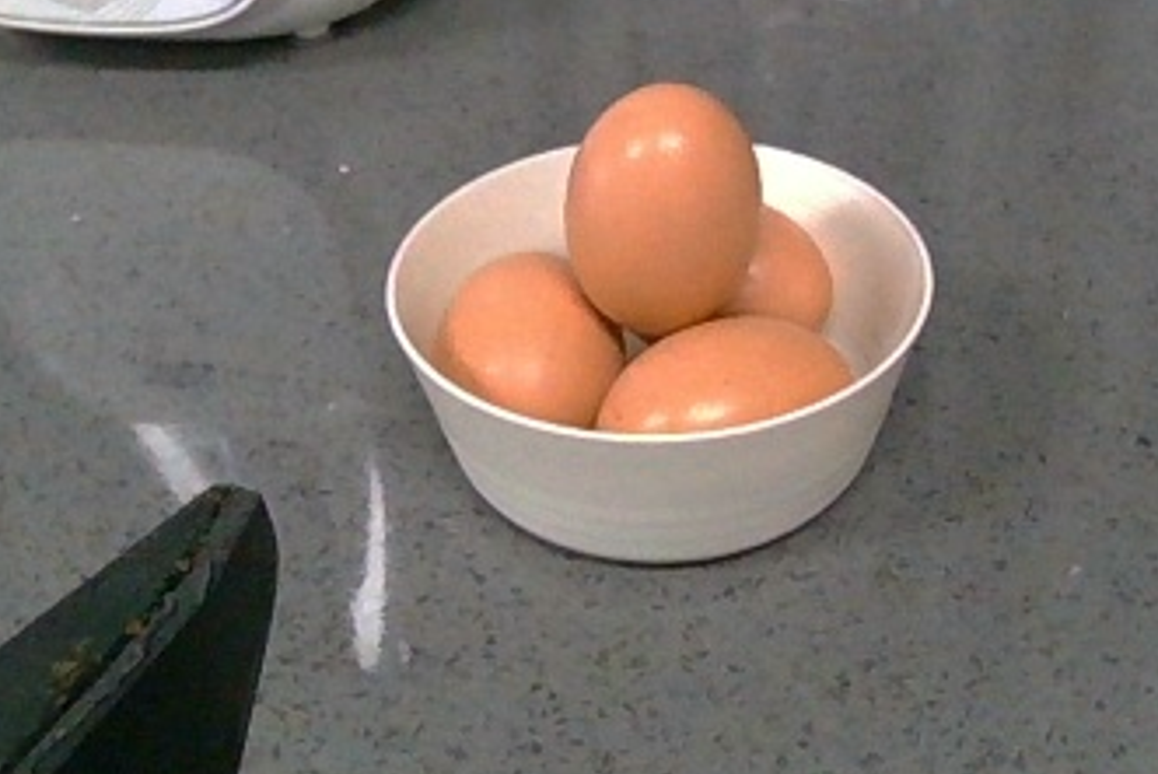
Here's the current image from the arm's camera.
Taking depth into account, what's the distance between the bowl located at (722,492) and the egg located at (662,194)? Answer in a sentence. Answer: That's roughly 6.1 cm.
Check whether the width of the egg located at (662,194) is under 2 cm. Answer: No.
